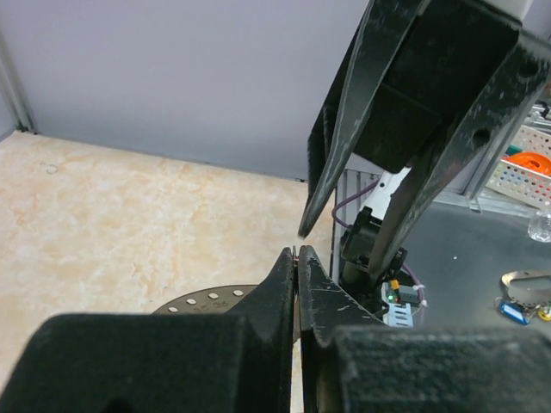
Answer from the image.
> quick q: the point at (166,54) under 100 centimeters from the cam? True or false?
True.
> Nearer to camera: the point at (38,322), or the point at (177,217)?
The point at (38,322).
> Can you tell how far the point at (313,32) is from the camera?
Approx. 65.4 centimeters.
> Checking: how far is the point at (63,219) from my camera right now?
Approx. 65.5 centimeters.
